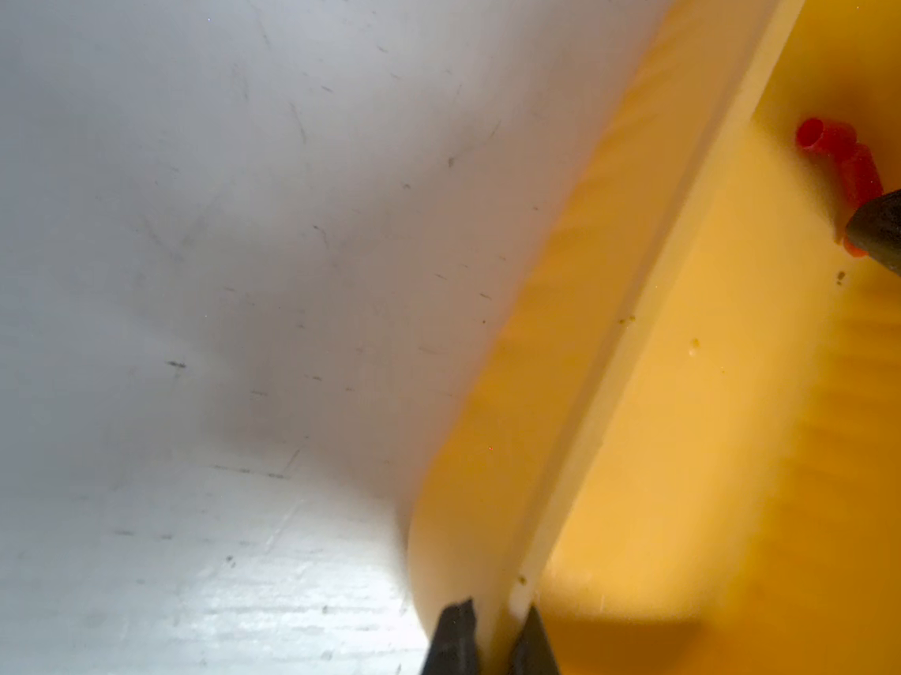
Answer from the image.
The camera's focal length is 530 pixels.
Operator: What lateral offset do the fingertips have to make up to be aligned with the red screw protection sleeve at pixel <857, 176>?
Robot: right by 0.139 meters
Operator: With 0.09 meters more along my pointing direction, would I still be short of the red screw protection sleeve at pixel <857, 176>? (Y/N)
Robot: Y
Operator: Tell me whether the hand should shift up or down, as the wrist camera sees it, to point at the red screw protection sleeve at pixel <857, 176>.
Robot: up
